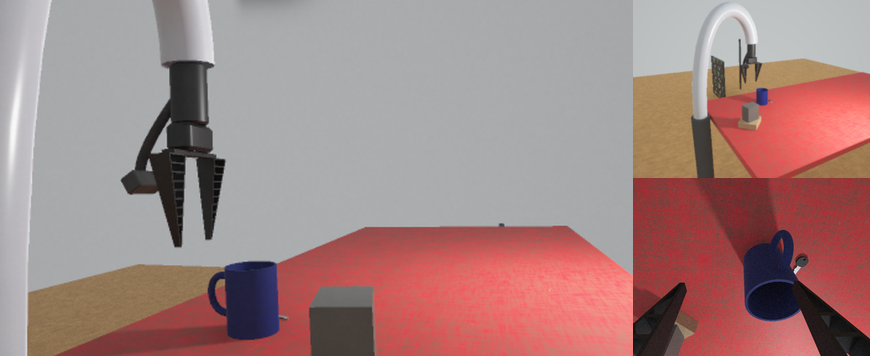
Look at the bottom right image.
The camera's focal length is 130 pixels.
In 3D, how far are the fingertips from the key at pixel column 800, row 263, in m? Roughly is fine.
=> The distance from the fingertips to the key at pixel column 800, row 263 is 0.17 m.
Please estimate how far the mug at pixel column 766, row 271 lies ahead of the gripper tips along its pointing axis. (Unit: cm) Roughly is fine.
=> To be level with the mug at pixel column 766, row 271, the gripper must still advance 5 cm.
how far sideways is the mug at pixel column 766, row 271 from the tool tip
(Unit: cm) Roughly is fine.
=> To line the gripper up with the mug at pixel column 766, row 271, it needs to move 3 cm right.
